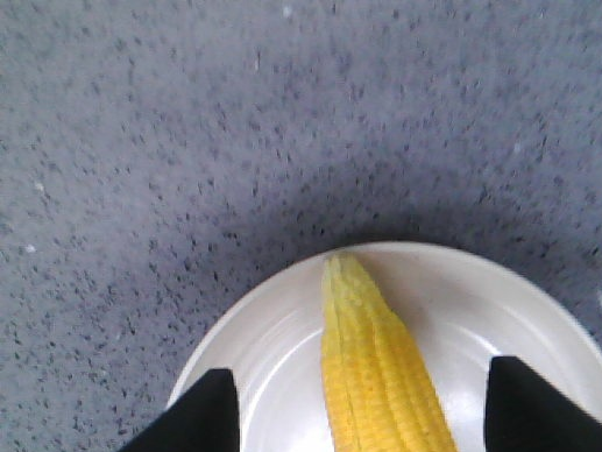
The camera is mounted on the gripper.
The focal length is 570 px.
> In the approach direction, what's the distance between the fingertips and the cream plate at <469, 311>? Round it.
12 centimeters.
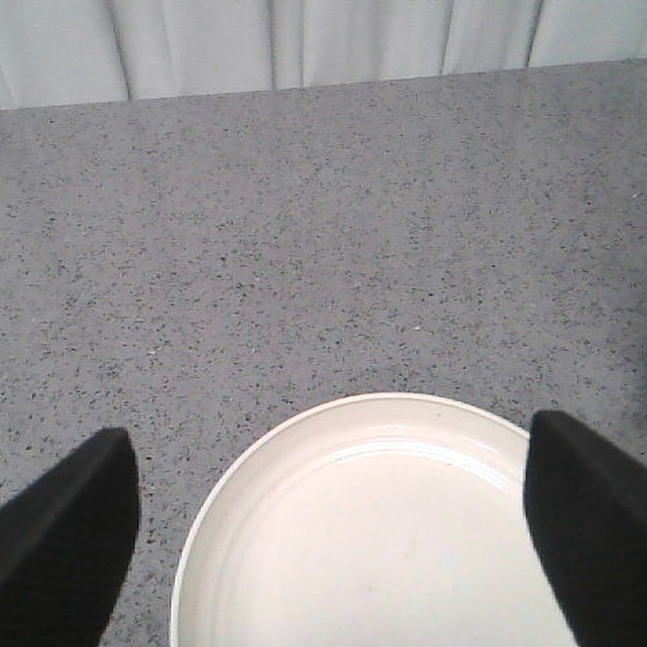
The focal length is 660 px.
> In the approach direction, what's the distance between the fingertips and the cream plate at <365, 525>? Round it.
15 centimeters.
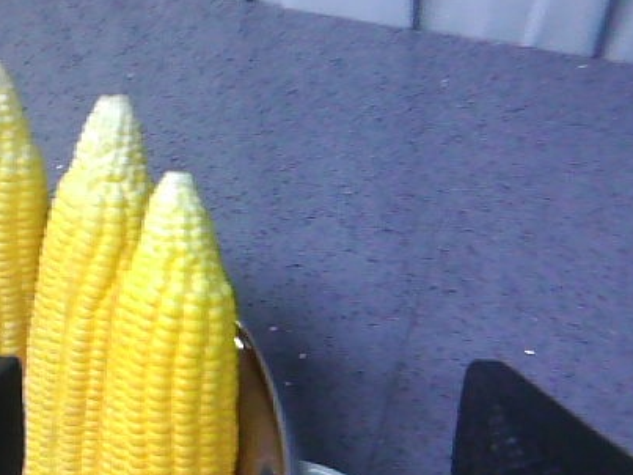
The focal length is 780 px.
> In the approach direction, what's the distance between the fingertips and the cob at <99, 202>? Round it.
15 centimeters.
